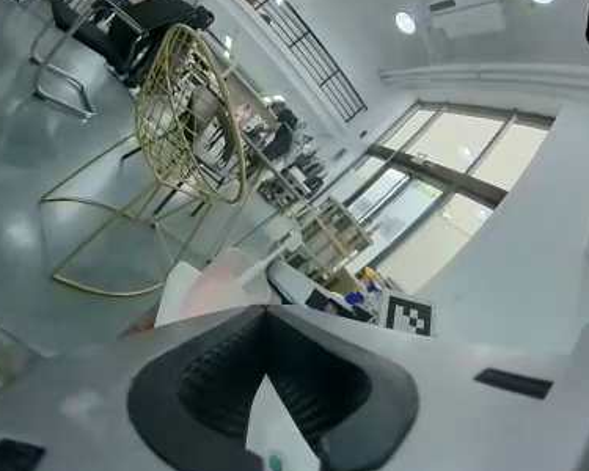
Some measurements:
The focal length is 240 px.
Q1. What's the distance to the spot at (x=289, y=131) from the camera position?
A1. 124.1 inches

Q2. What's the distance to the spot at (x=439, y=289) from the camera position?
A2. 98.3 inches

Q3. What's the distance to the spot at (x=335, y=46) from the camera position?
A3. 185.4 inches

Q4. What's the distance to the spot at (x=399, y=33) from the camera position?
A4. 161.7 inches

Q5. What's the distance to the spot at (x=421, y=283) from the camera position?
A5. 115.8 inches

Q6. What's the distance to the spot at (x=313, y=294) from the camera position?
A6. 10.1 inches

